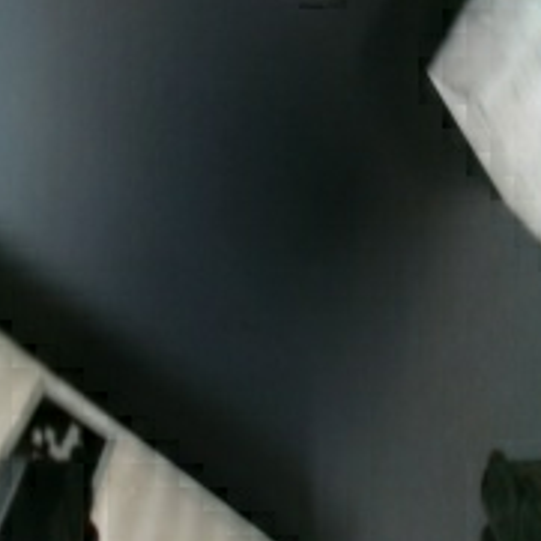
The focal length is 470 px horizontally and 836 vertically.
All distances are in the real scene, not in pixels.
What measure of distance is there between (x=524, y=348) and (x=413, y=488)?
0.128 ft

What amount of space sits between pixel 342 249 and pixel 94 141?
0.234 ft

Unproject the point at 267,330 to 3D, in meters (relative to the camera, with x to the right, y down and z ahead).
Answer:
(-0.001, 0.010, 0.138)

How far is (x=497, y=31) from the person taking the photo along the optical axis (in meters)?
0.10

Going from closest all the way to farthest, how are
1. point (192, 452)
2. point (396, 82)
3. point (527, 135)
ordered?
point (527, 135)
point (396, 82)
point (192, 452)

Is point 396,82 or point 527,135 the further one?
point 396,82

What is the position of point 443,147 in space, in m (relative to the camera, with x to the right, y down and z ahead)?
(0.046, -0.018, 0.127)

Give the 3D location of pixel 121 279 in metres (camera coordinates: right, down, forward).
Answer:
(-0.043, 0.001, 0.136)

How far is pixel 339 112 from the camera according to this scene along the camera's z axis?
12.6 cm

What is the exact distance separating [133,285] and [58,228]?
0.076 ft

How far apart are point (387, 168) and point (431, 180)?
1.2 cm

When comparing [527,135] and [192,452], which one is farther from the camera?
[192,452]

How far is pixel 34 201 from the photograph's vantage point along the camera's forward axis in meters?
0.13

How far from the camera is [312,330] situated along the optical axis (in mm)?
138

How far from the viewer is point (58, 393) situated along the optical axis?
0.14 m

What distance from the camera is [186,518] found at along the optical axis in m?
0.14

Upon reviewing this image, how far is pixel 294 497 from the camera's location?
14.7 centimetres

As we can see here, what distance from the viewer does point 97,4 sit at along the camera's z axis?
12.3 cm

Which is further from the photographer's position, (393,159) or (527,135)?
(393,159)

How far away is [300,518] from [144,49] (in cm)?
9.1

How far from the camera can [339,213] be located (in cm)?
13.2

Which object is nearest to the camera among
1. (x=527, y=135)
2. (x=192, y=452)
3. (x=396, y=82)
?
(x=527, y=135)

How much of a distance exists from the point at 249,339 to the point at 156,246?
0.101 ft
